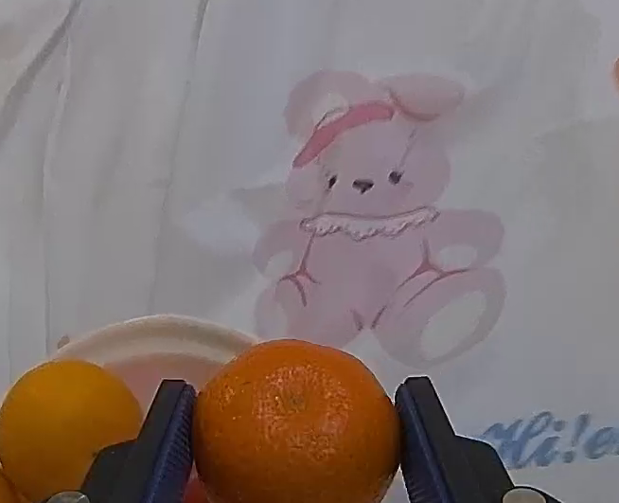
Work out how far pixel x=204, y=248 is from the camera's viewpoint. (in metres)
Roughly 0.268 metres from the viewpoint.
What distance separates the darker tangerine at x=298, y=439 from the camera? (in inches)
Looks like 4.0 inches.
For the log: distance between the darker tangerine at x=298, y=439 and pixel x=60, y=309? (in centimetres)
roughly 21.6 centimetres
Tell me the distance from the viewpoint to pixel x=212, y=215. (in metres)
0.275 metres.
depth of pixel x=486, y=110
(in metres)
Maybe 0.248 metres.
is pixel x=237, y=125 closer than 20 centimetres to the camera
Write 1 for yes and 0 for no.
0
